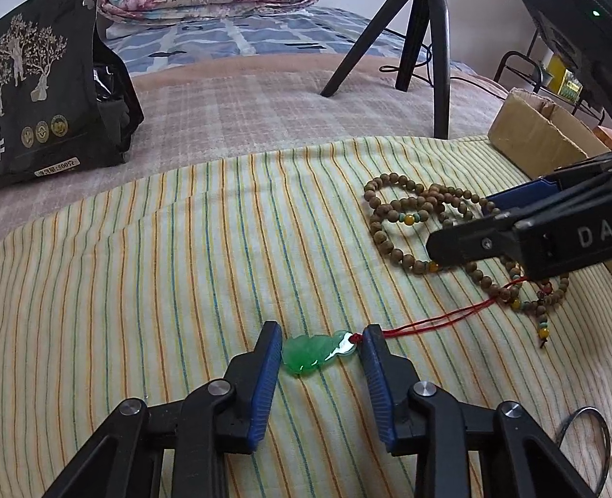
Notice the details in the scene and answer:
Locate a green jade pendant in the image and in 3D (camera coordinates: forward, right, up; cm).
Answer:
(316, 353), at (11.5, 0.4, -4.2)

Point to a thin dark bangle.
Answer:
(582,428)

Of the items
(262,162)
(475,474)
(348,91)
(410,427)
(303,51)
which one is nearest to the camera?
(410,427)

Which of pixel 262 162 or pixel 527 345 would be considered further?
pixel 262 162

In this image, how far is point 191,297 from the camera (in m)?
0.125

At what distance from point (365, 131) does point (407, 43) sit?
0.478ft

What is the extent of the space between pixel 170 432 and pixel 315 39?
0.687m

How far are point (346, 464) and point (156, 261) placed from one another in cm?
12.3

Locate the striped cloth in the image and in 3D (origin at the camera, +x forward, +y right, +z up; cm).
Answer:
(125,290), at (12.2, -8.6, -1.9)

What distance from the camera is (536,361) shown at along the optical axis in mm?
114

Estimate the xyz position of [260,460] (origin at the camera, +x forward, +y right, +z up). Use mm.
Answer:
(87, -17, -76)

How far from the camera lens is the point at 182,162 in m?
0.185

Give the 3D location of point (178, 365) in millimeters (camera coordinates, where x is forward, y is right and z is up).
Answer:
(106, -51, -46)

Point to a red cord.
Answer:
(444, 321)

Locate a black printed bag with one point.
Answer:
(23, 110)

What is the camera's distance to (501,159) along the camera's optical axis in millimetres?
240

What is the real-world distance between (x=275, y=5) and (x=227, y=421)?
42.37 inches

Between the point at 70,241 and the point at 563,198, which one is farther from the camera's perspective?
the point at 70,241

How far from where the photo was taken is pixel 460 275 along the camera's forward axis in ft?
0.481

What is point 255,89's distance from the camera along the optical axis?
0.271 metres

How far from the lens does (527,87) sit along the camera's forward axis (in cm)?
155.3

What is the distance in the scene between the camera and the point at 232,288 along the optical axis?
0.130 m
